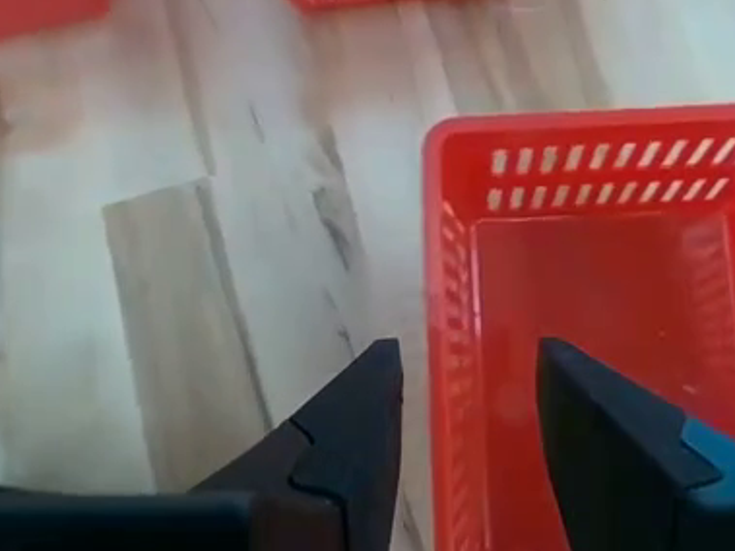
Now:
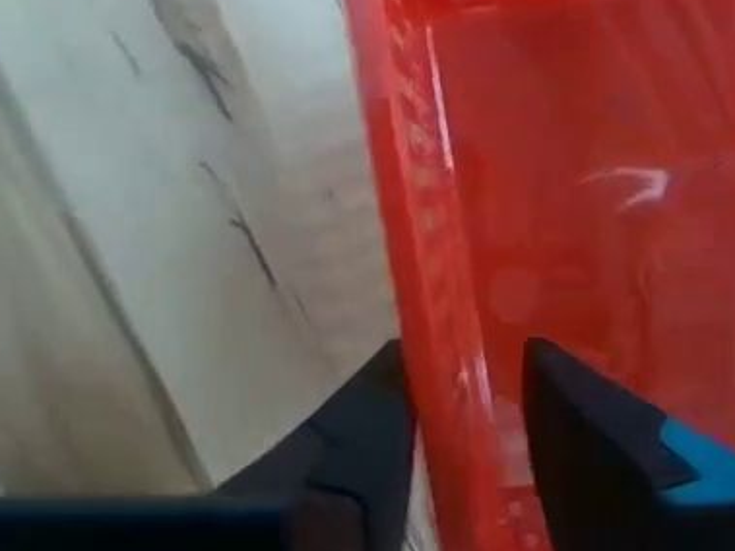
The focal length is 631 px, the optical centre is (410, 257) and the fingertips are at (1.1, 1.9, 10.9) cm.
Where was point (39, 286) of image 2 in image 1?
[210, 354]
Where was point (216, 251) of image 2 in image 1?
[326, 348]
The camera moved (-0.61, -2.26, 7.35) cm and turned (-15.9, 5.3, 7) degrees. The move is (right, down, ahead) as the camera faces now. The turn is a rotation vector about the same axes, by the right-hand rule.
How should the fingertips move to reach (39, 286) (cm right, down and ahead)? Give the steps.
In image 1: (210, 354)
Lens distortion: small
Corrected for the turn = (210, 354) rotated by (15.9, -5.3, -7) degrees = (149, 206)
Parallax in x = 149 - 39 = 110 px
Pixels from centre = 149 - 410 = -261 px
Depth = (focal length · move right - pixels from centre · move ahead) / parallax = (631 · (-0.61) - (-261) · 7.35) / 110 = (-384.91 - (-1918.35)) / 110 = 1533.44 / 110 = 13.9 cm
Right of the camera = (x - centre x) · depth / focal length = (39 - 410) · 13.9 / 631 = -8.2 cm
Down from the camera = (y - centre y) · depth / focal length = (286 - 257) · 13.9 / 631 = 0.6 cm
Offset = (right, down, depth) - fingertips = (-8.2, 0.6, 13.9) - (1.1, 1.9, 10.9) = (-9.3, -1.3, 3.0) cm
Between the fingers? no
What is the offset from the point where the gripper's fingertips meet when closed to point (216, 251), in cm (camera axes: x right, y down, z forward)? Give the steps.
In image 1: (326, 348)
Lens distortion: small
Corrected for the turn = (326, 348) rotated by (15.9, -5.3, -7) degrees = (267, 185)
Parallax in y = 185 - 251 = -66 px
Pixels from centre = 185 - 257 = -72 px
Depth = (focal length · move down - pixels from centre · move ahead) / parallax = (631 · (-2.26) - (-72) · 7.35) / (-66) = (-1426.06 - (-529.2)) / (-66) = -896.86 / (-66) = 13.6 cm
Right of the camera = (x - centre x) · depth / focal length = (216 - 410) · 13.6 / 631 = -4.2 cm
Down from the camera = (y - centre y) · depth / focal length = (251 - 257) · 13.6 / 631 = -0.1 cm
Offset = (right, down, depth) - fingertips = (-4.2, -0.1, 13.6) - (1.1, 1.9, 10.9) = (-5.3, -2.0, 2.7) cm
Between the fingers? no
